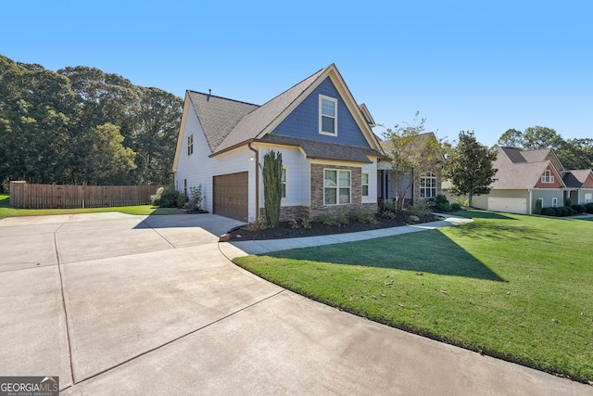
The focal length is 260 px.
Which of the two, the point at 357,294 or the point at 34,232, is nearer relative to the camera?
the point at 357,294

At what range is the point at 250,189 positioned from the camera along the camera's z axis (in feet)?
37.1

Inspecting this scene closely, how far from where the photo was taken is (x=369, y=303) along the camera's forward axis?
157 inches

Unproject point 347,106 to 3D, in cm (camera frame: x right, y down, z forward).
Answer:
(277, -494, 1398)

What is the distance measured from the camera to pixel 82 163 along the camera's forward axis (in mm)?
26828

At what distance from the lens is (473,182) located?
2105 centimetres

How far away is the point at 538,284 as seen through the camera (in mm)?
4898

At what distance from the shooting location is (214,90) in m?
20.1

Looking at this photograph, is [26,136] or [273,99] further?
[26,136]

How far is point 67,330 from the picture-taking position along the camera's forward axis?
3.29 m

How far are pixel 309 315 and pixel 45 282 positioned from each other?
504 cm

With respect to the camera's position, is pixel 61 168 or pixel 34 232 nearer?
pixel 34 232

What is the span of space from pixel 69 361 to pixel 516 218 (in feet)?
77.9

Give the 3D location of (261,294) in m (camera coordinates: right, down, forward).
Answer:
(-0.60, 1.67, 4.49)

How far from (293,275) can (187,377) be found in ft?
9.40

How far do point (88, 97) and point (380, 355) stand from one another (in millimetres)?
41359

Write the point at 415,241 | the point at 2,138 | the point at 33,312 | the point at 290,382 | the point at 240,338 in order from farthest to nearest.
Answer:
the point at 2,138
the point at 415,241
the point at 33,312
the point at 240,338
the point at 290,382

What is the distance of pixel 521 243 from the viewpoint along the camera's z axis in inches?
353

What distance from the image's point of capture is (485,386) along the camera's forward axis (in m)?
2.43

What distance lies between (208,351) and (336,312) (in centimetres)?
187

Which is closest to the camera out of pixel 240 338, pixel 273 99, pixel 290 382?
pixel 290 382

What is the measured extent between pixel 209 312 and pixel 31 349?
6.30 ft

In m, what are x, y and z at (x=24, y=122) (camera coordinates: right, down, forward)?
(-25.19, -6.95, 24.03)
